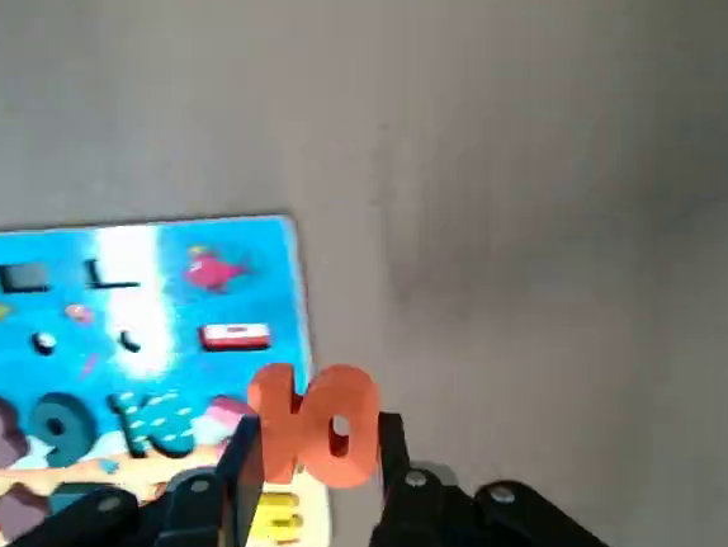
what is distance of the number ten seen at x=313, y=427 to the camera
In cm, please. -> ~14.3 centimetres
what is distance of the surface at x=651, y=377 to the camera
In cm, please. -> ~21.2 centimetres
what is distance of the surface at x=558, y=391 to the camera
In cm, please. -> ~21.7 centimetres
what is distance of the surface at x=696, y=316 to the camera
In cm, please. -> ~20.2 centimetres
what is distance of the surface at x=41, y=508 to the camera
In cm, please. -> ~25.4 centimetres
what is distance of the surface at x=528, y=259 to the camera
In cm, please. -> ~19.8 centimetres
